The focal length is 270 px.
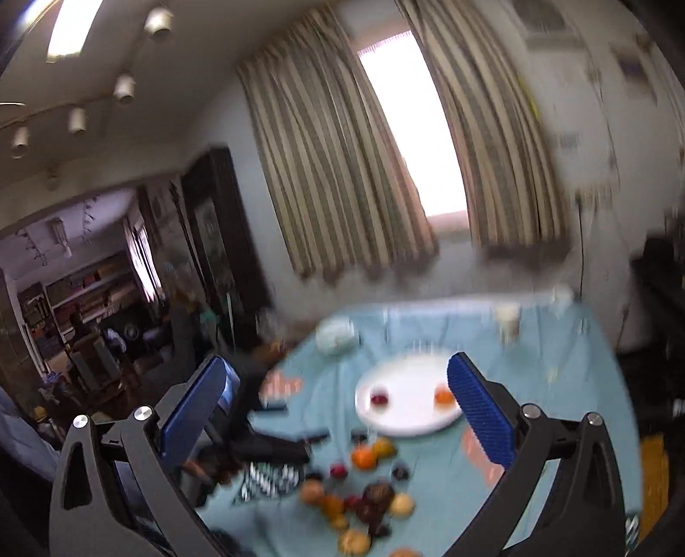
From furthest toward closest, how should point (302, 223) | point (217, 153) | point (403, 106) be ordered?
point (217, 153)
point (302, 223)
point (403, 106)

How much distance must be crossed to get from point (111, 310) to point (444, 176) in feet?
16.298

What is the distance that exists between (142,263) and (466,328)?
429.5 cm

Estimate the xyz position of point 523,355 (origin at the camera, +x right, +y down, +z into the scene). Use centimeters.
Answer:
(40.7, 17.0, 47.6)

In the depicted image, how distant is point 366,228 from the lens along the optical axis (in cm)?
128.1

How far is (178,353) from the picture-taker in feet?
6.585

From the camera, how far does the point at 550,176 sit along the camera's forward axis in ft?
2.407

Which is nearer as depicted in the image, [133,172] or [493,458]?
[493,458]

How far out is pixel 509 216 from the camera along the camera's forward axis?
870 mm

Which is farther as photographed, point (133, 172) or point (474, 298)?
point (133, 172)

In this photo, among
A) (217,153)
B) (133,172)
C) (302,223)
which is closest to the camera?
(302,223)

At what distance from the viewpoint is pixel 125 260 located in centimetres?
346.3

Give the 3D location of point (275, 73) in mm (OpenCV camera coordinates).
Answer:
(-394, -1225, 1201)

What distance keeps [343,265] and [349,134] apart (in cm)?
71.1

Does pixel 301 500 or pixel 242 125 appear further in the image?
pixel 242 125

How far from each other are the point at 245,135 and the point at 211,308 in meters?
1.444

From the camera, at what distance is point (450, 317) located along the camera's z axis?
0.750 meters

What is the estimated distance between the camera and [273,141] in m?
1.389

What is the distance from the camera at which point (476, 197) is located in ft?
3.146

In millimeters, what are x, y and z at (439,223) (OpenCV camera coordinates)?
(463, -260, 1188)

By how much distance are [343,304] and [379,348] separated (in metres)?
0.902

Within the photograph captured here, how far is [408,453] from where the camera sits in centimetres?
37.2

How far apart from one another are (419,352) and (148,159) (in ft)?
8.969
